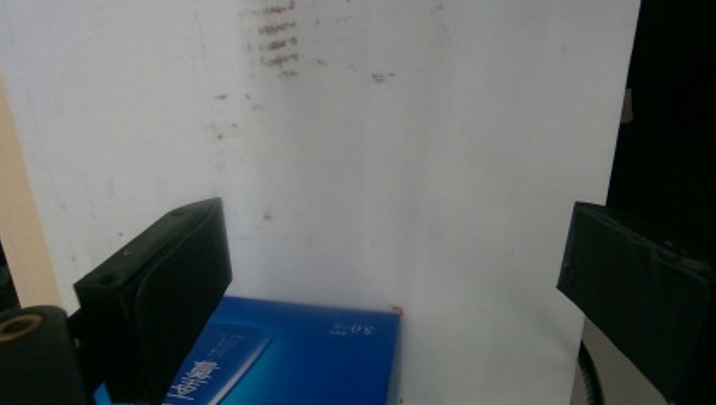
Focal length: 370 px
Less than 0.7 m from the camera: is that where the spot at 222,148 is? yes
Which is nearer in depth, the spot at 26,160 or the blue carton near 294,357? Tell me briefly. The blue carton near 294,357, it seems.
The spot at 519,163 — depth? Tell me briefly. Maybe 0.268 m.
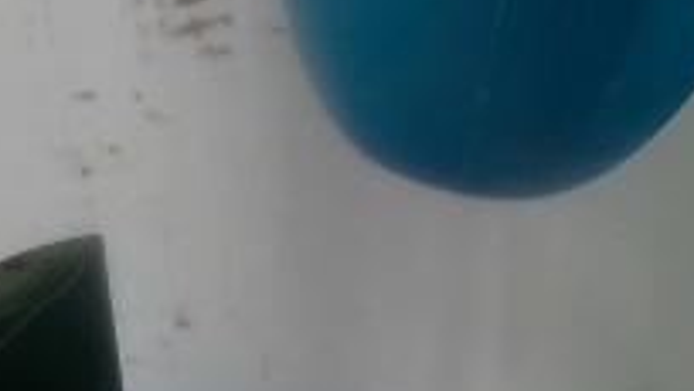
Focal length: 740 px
Less than 0.4 m from the camera: is that where the spot at 100,35 is? yes
Which is nearer in depth, the spot at 76,287 or the spot at 270,147? Tell me briefly. The spot at 76,287, it seems.
The spot at 171,110 — depth? Tell me briefly. Maybe 0.302 m.
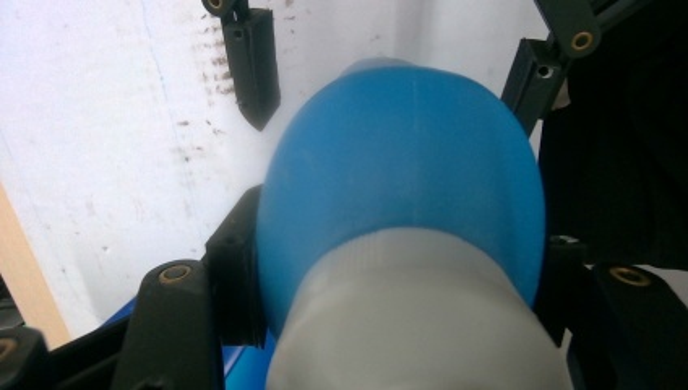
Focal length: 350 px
Less than 0.31 m from the camera: is that where the spot at 124,296 is? no
Which is nearer in depth, the spot at 169,73 or the blue shoulder near 396,163? Tell me briefly. The blue shoulder near 396,163, it seems.
The spot at 356,59 — depth? Tell me briefly. Maybe 0.265 m.
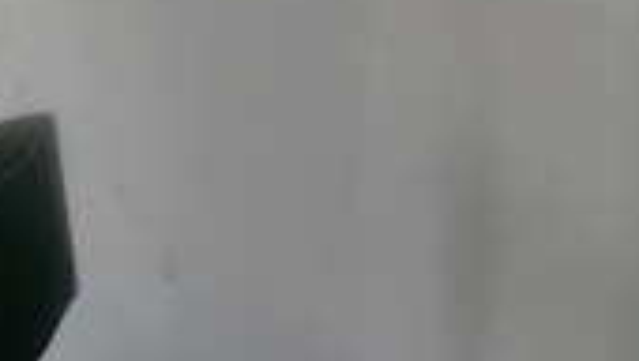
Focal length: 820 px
Less than 0.1 m from the camera: is that where the spot at 516,340 is? no
The spot at 475,261 — depth? Tell me briefly. Maybe 0.249 m.
